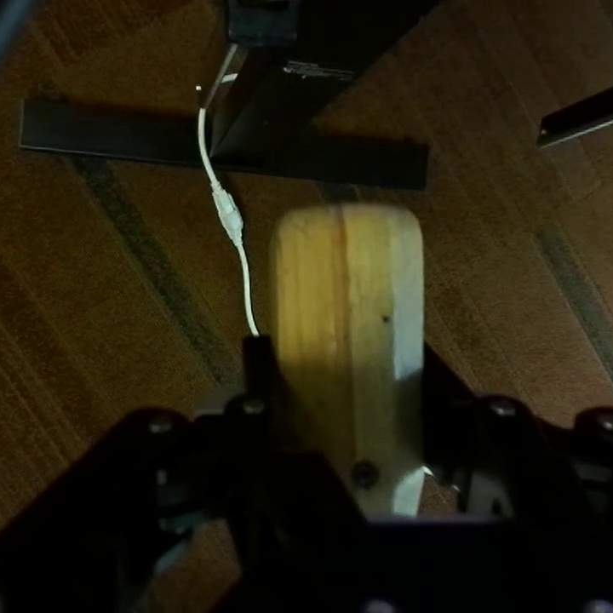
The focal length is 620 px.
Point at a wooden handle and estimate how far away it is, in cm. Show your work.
Position in the image: (346, 248)
Edge pixels: (279, 362), (422, 358)
Span in pixels = sqrt((422 - 279)^2 + (362 - 358)^2) = 143 px
Actual span ≈ 3.3 cm
Depth = focal length * actual span / span in pixels = 620 * 3.3 / 143 = 14.3 cm
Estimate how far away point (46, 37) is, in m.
0.944
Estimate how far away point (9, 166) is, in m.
0.949
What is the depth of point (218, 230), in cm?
100.9
